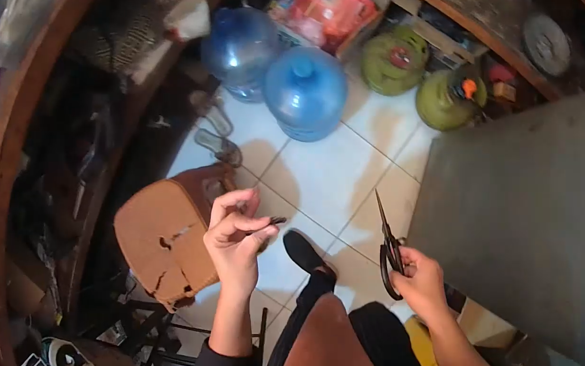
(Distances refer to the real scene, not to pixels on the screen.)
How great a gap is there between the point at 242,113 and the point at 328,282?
67.43 inches

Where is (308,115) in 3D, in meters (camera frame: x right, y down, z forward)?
(0.050, -0.220, 0.944)

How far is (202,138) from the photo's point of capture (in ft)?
4.023

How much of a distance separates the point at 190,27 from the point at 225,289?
71.0 centimetres

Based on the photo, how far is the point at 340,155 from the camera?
150.3 cm

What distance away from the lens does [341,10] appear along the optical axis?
2.807ft

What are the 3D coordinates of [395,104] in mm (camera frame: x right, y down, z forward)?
(452, -348, 1200)

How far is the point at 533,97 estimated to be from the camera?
3.516ft

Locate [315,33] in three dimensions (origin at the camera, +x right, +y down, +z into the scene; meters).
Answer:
(0.057, -0.488, 0.876)

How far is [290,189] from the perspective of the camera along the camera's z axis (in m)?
1.267

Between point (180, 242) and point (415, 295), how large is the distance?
0.575 m

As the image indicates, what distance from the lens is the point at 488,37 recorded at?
68.7cm

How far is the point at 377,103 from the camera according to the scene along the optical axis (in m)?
1.228

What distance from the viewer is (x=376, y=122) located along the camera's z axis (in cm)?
122.1

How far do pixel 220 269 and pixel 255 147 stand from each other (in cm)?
96.1

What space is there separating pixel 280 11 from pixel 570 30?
3.992ft

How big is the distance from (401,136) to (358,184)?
28.7cm

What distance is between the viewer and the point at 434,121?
106.0cm

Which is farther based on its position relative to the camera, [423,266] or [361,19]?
[361,19]
